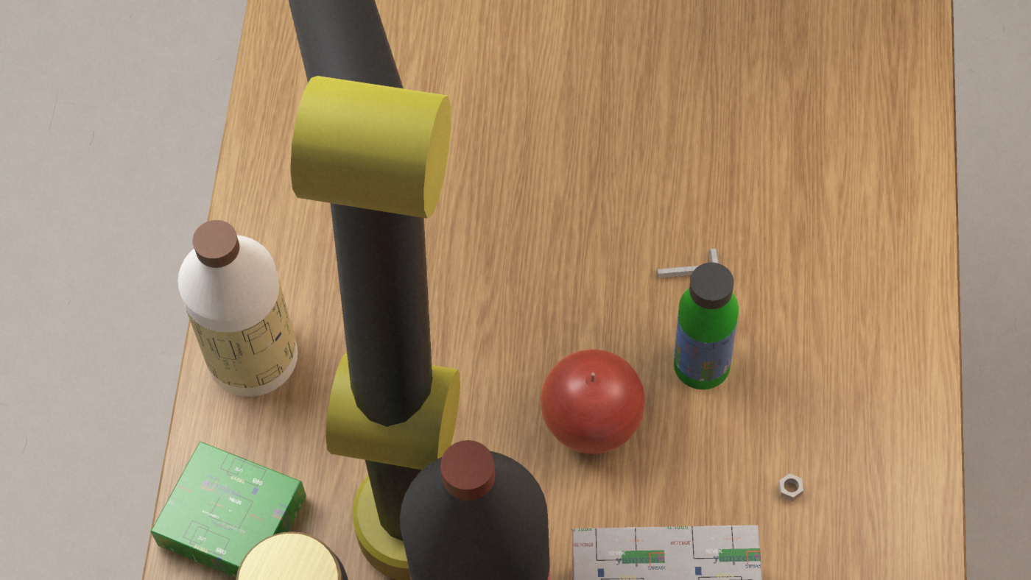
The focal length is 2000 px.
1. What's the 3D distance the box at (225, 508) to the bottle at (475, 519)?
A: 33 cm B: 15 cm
A: 33 cm
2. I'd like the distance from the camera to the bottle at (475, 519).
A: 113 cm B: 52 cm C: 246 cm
A: 113 cm
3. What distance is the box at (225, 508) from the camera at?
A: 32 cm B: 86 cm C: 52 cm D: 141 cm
D: 141 cm
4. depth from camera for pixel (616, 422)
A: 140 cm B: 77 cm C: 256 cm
A: 140 cm
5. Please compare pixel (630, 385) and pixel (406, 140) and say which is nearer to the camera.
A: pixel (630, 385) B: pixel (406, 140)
B: pixel (406, 140)
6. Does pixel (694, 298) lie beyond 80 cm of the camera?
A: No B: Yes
B: Yes
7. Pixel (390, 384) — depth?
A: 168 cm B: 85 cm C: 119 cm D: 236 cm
C: 119 cm
